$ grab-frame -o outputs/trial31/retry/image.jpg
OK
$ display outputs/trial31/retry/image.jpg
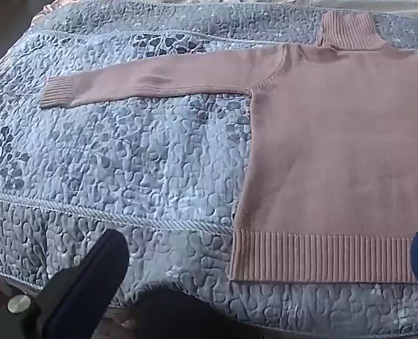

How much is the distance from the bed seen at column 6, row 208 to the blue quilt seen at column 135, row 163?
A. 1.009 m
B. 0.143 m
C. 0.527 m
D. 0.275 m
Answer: D
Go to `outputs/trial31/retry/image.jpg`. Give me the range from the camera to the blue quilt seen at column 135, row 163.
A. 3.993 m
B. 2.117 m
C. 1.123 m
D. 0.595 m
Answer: D
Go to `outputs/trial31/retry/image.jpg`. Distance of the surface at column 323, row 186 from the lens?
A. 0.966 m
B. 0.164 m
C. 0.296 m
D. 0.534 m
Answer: D
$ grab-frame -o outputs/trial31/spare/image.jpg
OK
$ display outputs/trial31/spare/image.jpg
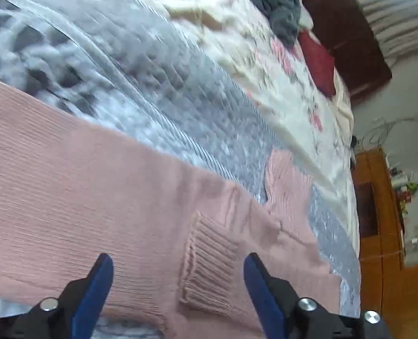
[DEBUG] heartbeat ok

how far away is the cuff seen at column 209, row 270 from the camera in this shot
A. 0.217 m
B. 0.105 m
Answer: A
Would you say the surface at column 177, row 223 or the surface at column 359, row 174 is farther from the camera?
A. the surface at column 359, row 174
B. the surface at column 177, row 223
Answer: A
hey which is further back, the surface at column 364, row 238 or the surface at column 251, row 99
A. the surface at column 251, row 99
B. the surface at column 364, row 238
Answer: B
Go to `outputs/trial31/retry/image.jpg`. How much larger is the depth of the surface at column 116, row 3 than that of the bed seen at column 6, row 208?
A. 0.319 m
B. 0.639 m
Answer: A
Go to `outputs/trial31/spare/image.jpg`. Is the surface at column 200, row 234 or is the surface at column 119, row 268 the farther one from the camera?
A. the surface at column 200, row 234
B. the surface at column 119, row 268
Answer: A
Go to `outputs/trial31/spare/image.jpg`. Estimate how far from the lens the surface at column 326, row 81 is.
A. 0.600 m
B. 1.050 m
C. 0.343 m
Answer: B
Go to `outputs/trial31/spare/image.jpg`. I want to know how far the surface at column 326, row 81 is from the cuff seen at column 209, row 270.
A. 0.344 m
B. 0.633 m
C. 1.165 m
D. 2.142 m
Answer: C
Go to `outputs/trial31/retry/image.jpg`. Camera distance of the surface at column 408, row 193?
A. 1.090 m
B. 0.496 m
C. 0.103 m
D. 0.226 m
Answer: B
